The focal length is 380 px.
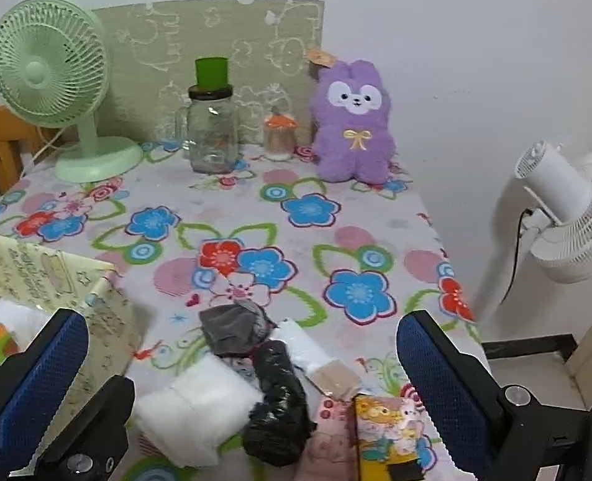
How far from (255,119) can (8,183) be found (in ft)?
2.093

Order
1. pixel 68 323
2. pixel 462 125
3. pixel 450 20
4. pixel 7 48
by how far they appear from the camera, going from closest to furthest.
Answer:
pixel 68 323
pixel 7 48
pixel 450 20
pixel 462 125

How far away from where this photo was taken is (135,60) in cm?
62.9

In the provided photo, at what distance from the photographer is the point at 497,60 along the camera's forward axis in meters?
0.624

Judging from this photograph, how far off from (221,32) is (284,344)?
0.561 meters

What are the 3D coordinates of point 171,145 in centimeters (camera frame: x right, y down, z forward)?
(-24.3, -18.6, 71.0)

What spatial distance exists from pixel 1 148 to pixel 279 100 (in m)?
0.662

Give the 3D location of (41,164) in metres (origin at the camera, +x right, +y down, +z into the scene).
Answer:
(-0.500, -0.144, 0.624)

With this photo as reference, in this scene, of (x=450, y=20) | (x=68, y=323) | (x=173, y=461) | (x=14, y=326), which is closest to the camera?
(x=68, y=323)

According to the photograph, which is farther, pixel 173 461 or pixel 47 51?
pixel 47 51

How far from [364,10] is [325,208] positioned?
36.9 centimetres

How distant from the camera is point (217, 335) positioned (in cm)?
30.9

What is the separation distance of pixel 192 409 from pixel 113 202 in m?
0.381

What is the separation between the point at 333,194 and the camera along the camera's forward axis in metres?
0.580

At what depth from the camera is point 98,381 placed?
0.256 m

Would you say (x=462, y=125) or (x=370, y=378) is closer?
(x=370, y=378)

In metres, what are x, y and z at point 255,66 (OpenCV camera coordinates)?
(-0.069, -0.317, 0.646)

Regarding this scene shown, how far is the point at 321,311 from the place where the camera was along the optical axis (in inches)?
15.22

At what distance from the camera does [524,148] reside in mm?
731

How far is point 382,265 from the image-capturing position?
45.2cm

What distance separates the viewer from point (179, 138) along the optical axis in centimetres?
72.6

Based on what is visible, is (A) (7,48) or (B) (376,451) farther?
(A) (7,48)

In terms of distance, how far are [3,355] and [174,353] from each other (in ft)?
0.528
